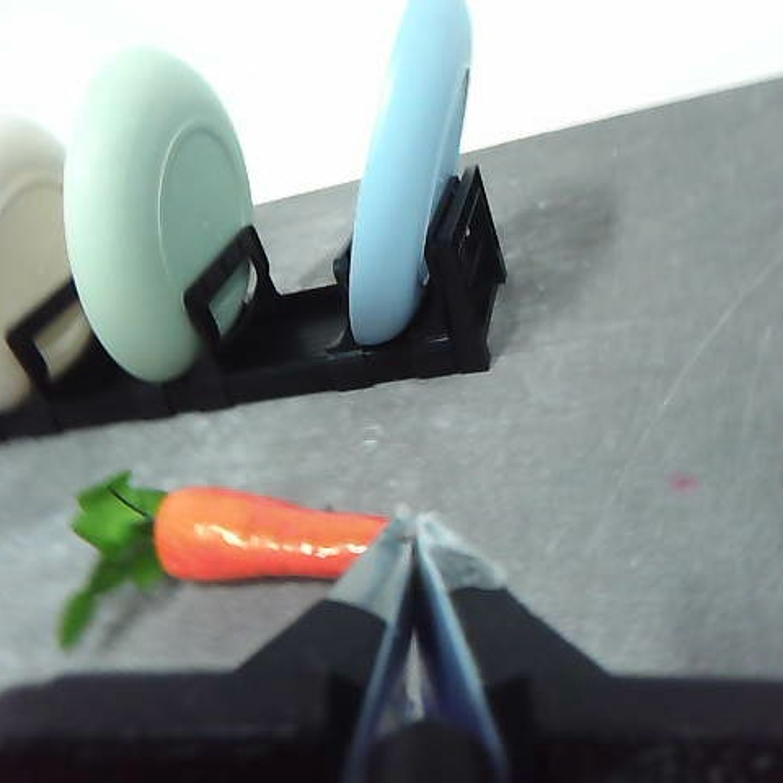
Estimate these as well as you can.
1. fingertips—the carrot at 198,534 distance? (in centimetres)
The carrot at 198,534 is 20.3 centimetres away.
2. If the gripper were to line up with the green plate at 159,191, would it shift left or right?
Hmm, left.
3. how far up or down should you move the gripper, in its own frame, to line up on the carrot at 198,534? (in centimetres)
You'd move 9.7 centimetres down.
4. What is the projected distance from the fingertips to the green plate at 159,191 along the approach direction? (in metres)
Estimated 0.288 metres.
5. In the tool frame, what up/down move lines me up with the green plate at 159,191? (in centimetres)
Go 2.8 centimetres up.
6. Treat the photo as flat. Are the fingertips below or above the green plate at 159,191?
In the photo, the fingertips are below the green plate at 159,191.
